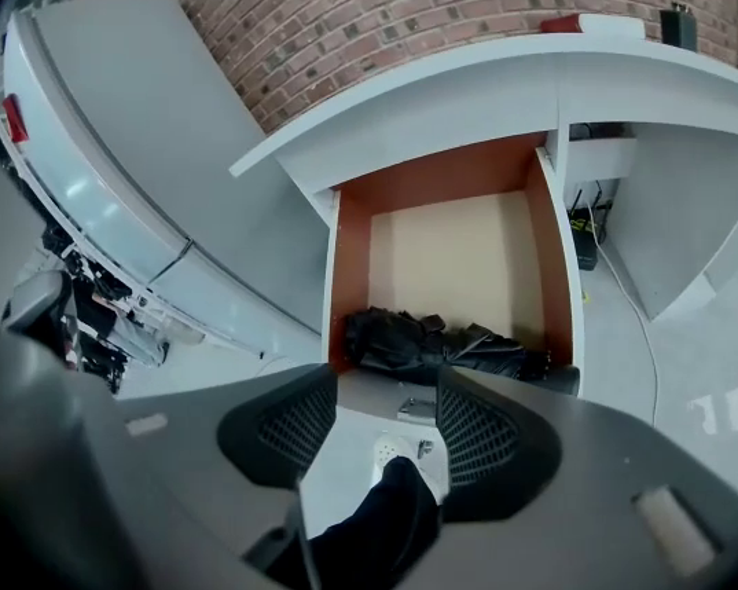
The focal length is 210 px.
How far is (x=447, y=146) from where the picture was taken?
0.559 feet

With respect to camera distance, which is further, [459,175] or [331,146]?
[459,175]

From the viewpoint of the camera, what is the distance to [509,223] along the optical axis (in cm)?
26.0

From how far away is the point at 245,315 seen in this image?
0.604m

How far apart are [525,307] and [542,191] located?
0.508 ft

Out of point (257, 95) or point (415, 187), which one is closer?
point (415, 187)

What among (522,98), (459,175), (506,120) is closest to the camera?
(522,98)

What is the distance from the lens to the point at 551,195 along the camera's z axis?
15.7cm

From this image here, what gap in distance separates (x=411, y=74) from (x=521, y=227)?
26.2 cm

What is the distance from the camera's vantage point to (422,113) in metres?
0.140

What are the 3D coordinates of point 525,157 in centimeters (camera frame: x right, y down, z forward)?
(19.6, -16.9, 18.2)

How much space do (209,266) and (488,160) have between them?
0.603 metres

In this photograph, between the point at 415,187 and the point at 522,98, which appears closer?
the point at 522,98

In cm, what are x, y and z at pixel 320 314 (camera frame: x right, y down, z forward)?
(-18.8, 7.6, 80.8)

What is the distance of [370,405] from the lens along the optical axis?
199 millimetres

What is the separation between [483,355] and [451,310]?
0.125 meters

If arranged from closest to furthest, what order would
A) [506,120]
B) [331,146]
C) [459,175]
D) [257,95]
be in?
[506,120], [331,146], [459,175], [257,95]

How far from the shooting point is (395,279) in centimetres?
34.8

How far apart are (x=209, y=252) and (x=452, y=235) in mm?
549

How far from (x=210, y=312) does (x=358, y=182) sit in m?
0.707

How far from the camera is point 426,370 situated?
0.710ft

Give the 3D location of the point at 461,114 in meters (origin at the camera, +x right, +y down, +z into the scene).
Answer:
(0.080, -0.159, 0.132)

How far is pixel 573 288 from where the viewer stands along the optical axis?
144mm
